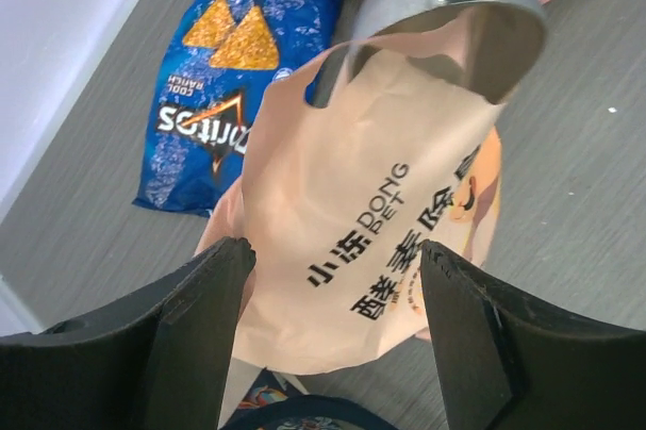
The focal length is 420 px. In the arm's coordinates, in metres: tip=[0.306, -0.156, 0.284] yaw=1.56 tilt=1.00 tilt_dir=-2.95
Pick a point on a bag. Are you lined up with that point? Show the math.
Bag: at (348, 182)
Where the gripper would land, going straight down: (356, 245)
Gap right in the image ≈ 0.000 m
Gap up in the image ≈ 0.026 m
Image right, in the arm's axes = (cos(yaw), sin(yaw)) = (cos(1.56), sin(1.56)) = (0.011, 1.000)
Image up, in the arm's axes = (-sin(yaw), cos(yaw)) = (-1.000, 0.011)
Move = gap right × image right + gap up × image up = 0.000 × (0.011, 1.000) + 0.026 × (-1.000, 0.011) = (-0.026, 0.000) m
Goal = tip + move = (0.306, -0.156) + (-0.026, 0.000) = (0.280, -0.156) m
Distance to move = √((-0.026)² + 0.000²) = 0.026 m
Lined up (within 0.02 m)? 0.026 ≥ 0.02, so no
